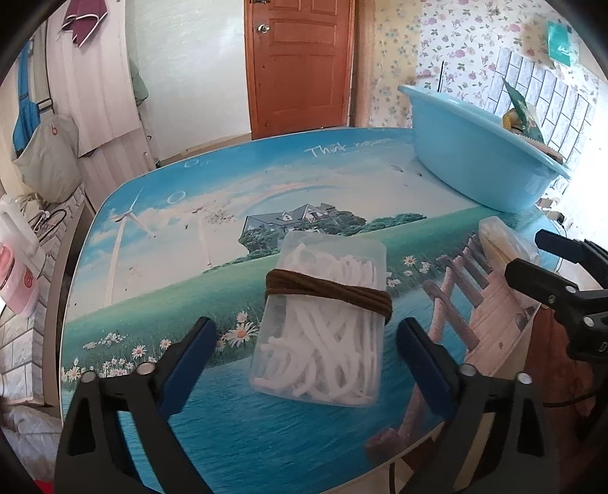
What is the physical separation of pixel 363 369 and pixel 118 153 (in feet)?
3.363

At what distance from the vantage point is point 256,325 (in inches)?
4.57

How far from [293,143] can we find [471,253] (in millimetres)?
240

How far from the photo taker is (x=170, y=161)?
1.288m

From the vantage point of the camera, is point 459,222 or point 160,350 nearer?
point 160,350

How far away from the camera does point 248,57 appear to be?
3.478 feet

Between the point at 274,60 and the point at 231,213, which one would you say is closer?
the point at 231,213

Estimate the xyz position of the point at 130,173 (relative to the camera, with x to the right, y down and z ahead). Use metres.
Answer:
(-0.718, -0.330, 0.732)

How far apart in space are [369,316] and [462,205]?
0.184m

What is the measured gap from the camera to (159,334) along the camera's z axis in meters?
0.109

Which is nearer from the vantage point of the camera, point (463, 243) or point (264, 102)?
point (463, 243)

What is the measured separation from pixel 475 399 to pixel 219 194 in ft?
0.734

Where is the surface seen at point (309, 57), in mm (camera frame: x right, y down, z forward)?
(40, -1387, 1218)

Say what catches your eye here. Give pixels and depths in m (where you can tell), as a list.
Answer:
- clear plastic box (323, 326)
- brown door (300, 64): 1.239 m
- table (159, 266): 0.143 m
- brown band (330, 290)

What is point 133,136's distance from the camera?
65.0 cm

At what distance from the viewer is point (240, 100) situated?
1277 millimetres

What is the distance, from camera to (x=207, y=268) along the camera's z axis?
0.142 m

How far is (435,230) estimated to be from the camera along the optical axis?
0.546 feet
